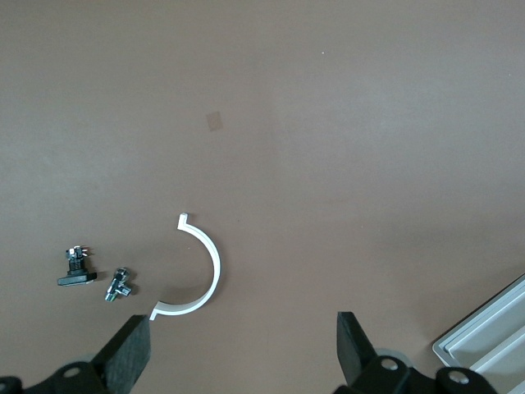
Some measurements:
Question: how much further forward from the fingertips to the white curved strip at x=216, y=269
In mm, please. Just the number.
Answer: 376

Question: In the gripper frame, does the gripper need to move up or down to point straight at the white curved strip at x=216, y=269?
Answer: down

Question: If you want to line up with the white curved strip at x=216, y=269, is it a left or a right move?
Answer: left

